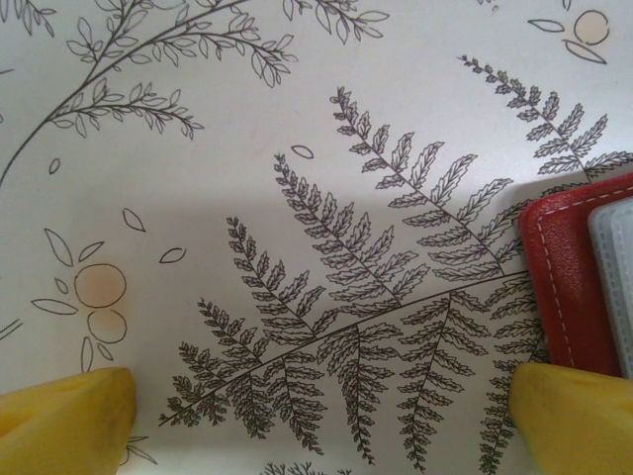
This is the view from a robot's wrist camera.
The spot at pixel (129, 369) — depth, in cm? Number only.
9.3
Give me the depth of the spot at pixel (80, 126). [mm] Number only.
88
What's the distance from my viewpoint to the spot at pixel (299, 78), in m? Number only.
0.086
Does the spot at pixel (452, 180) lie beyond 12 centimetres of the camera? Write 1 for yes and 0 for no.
0
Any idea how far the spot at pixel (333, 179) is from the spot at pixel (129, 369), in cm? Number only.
6.7
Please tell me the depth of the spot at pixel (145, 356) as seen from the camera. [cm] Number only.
9.4
